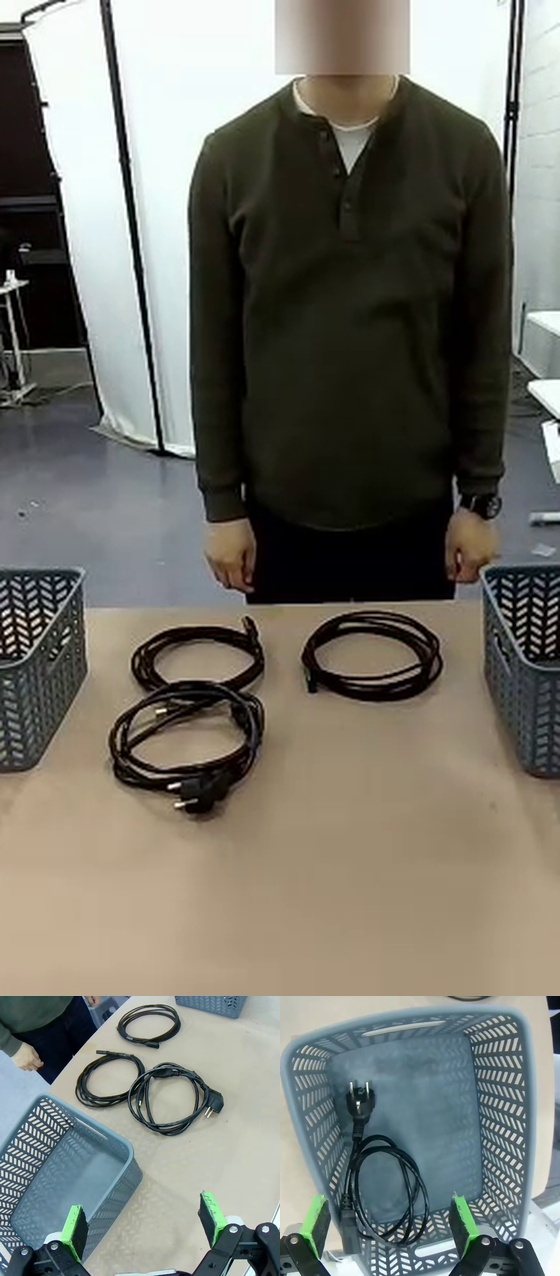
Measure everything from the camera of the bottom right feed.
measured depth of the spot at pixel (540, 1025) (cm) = 29.6
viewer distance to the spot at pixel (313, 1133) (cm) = 18.6
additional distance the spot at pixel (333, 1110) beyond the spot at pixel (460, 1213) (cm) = 15.7
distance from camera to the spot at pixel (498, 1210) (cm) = 31.7
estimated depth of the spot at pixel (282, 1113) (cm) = 26.5
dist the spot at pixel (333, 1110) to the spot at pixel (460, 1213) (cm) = 22.0
